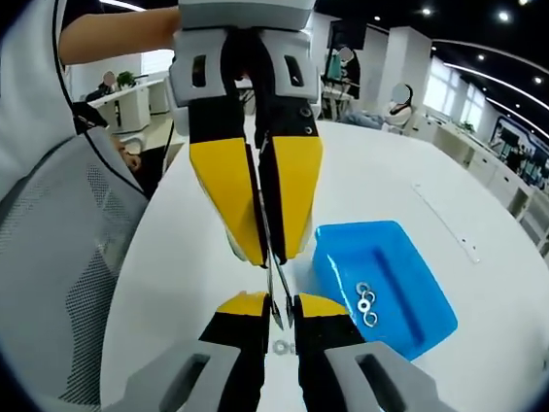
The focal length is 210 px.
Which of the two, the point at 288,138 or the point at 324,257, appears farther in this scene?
the point at 324,257

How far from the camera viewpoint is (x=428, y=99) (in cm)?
330.9

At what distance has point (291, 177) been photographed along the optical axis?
0.07m

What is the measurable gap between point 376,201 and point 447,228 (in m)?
0.18

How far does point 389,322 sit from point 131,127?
3747 mm

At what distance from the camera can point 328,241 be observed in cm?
23.1

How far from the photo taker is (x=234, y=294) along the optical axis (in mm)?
202

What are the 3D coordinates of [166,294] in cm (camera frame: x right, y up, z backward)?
(-11.9, -9.7, -18.8)

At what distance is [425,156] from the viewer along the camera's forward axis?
0.65 meters

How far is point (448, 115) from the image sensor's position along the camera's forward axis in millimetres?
3507

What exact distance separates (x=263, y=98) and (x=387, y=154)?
63.9 cm

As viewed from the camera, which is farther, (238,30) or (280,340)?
(280,340)

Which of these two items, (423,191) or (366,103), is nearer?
(423,191)

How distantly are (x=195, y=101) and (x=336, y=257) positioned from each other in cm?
23.7

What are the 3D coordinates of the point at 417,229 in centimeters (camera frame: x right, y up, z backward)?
(25.8, -4.5, -30.7)

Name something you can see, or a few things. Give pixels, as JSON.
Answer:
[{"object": "grey mesh chair", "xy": [58, 285]}]

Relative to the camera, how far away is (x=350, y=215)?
0.32 meters

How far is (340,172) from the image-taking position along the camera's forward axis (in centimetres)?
44.1
